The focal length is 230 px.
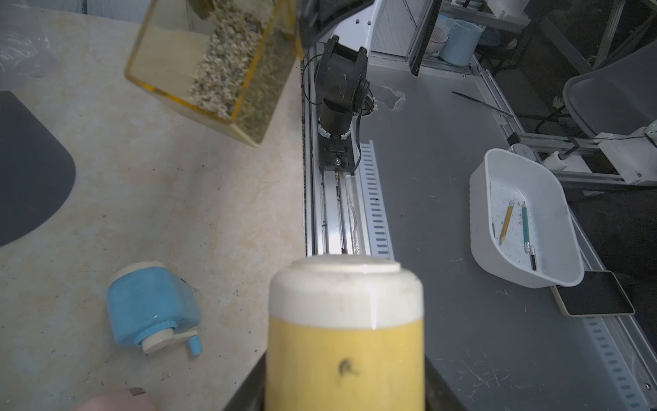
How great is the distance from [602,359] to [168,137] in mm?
804

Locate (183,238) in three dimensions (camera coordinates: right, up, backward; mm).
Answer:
(-221, -28, -331)

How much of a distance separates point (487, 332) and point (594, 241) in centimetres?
39.4

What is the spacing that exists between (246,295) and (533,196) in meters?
0.581

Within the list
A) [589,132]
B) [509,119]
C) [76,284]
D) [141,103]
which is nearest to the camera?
[76,284]

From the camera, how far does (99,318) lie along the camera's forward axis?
27.1 cm

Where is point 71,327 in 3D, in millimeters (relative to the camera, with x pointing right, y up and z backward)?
(-305, -116, -263)

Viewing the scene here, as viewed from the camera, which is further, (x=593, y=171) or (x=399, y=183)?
(x=593, y=171)

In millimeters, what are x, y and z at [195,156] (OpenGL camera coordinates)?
(-242, 98, -395)

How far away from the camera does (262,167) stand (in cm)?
41.3

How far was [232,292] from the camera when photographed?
311mm

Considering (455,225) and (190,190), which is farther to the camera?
(455,225)

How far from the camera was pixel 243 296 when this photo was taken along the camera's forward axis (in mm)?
311

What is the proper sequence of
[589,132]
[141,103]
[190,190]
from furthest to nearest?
1. [589,132]
2. [141,103]
3. [190,190]

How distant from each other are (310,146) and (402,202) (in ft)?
0.681

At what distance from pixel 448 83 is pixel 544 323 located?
60.3 cm

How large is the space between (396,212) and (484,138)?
1.164ft

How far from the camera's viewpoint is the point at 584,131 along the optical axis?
81.2 centimetres

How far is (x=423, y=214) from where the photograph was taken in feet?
1.421

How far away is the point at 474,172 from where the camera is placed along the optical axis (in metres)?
0.480

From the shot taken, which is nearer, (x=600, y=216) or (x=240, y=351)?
(x=240, y=351)

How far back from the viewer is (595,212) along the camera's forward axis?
546 millimetres

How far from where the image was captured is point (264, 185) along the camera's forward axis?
0.398 metres
